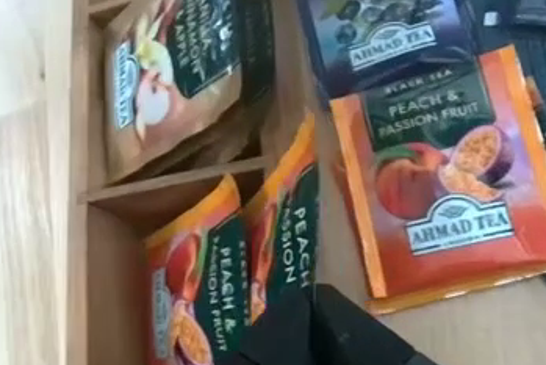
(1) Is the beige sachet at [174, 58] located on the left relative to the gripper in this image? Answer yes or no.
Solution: yes
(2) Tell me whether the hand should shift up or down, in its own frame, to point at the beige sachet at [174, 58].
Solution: up
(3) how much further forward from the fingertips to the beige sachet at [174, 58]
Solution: 75 millimeters
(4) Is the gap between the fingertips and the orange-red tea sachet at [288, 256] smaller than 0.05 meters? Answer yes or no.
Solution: yes
